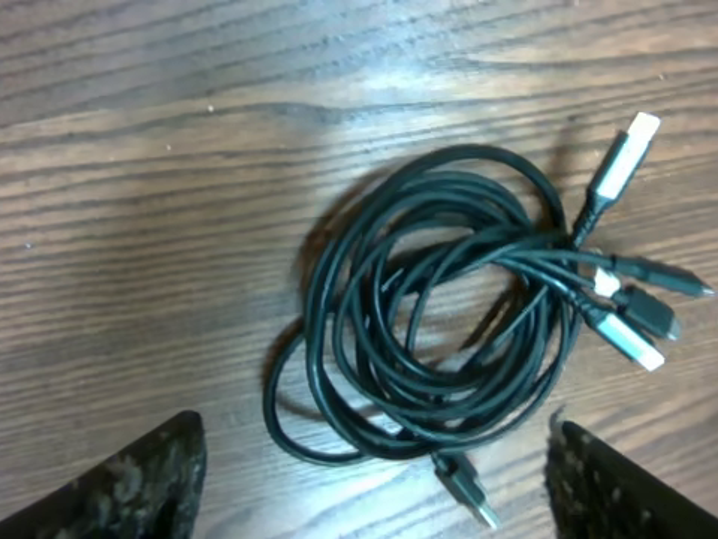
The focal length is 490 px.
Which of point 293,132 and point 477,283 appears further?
point 477,283

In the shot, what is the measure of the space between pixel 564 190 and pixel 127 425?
0.639 ft

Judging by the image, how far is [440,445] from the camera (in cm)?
19.8

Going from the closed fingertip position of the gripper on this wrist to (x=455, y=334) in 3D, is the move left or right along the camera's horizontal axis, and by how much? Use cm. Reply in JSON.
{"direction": "right", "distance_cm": 3.6}

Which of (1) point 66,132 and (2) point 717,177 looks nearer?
(1) point 66,132

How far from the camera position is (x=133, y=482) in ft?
0.23

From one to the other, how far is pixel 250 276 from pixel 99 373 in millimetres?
67

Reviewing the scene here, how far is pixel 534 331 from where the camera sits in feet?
0.61

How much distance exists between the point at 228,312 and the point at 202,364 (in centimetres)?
2.4

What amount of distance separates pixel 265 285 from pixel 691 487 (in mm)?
240

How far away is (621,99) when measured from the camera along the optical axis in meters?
0.18

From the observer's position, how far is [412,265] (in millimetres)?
182

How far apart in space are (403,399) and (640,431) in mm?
127

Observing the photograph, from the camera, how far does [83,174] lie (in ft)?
0.55

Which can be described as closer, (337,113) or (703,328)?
(337,113)

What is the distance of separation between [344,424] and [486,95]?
0.14m

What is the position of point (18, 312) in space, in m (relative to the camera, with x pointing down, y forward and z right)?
(0.015, 0.177, -0.120)

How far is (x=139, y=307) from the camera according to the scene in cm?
18.1

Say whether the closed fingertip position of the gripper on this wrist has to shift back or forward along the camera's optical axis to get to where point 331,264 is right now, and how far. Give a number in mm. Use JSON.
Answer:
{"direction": "forward", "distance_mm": 82}

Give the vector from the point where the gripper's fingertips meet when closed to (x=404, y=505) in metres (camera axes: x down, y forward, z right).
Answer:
(0.073, 0.124, 0.017)

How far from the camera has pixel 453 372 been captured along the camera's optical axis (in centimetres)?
20.2

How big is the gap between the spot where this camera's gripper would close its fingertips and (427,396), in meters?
0.10

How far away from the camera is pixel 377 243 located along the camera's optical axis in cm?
17.8

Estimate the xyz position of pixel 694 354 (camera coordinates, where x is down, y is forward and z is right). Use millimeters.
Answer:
(40, 219, 158)

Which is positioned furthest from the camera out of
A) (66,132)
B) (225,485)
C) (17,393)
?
(225,485)

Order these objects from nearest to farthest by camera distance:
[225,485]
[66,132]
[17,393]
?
[66,132], [17,393], [225,485]

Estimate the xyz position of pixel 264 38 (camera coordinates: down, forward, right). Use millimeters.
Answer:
(-77, 163, -31)
